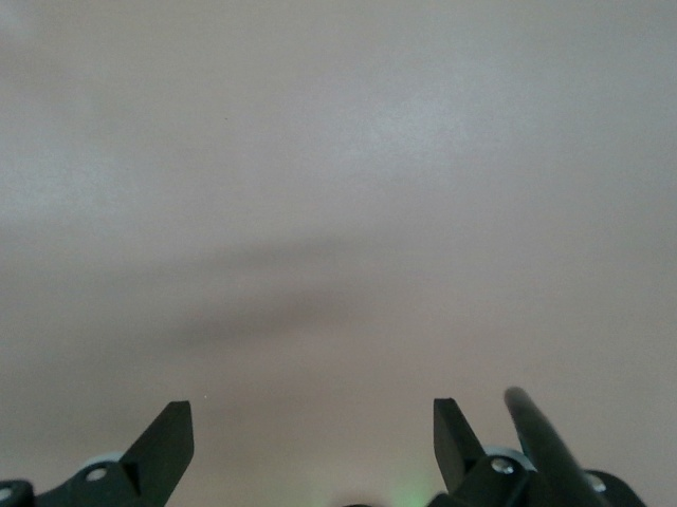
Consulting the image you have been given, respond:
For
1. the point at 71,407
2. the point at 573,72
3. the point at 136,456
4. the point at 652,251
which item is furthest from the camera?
the point at 71,407

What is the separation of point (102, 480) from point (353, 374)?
1.915 feet

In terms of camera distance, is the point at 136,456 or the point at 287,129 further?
the point at 287,129

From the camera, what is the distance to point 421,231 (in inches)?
24.49

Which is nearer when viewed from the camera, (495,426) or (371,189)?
(371,189)

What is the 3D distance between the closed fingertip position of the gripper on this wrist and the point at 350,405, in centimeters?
54.4

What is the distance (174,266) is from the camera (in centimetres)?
63.9

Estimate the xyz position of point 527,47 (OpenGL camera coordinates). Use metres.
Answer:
(0.262, 0.294, -0.572)

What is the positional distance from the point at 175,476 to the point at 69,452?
747 millimetres

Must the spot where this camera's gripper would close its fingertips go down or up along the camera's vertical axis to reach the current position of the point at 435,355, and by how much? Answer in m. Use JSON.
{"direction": "down", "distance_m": 0.101}

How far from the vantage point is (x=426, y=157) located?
23.73 inches

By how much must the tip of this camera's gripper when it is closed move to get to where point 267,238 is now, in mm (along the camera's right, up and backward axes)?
(-103, 86, -465)

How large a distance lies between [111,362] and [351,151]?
1.698ft

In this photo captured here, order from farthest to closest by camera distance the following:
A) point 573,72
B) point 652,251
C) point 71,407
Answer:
point 71,407, point 652,251, point 573,72

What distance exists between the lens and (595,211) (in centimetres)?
60.9

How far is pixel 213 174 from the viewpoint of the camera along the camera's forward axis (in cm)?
61.4

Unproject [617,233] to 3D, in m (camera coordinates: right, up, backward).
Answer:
(0.418, 0.032, -0.614)

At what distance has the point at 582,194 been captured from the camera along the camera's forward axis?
0.606m

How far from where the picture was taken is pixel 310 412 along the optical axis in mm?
677

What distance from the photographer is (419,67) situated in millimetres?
580

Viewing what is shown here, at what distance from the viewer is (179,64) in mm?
587

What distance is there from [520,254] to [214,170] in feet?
1.582

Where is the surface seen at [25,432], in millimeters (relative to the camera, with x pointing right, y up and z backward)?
(-537, -303, -691)

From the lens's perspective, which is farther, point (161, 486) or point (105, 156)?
point (105, 156)

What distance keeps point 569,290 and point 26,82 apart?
87.3 cm

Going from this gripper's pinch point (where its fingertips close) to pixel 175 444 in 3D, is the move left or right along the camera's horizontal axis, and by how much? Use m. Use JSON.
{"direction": "left", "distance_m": 0.047}

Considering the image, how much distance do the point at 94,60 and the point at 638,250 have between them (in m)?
0.857
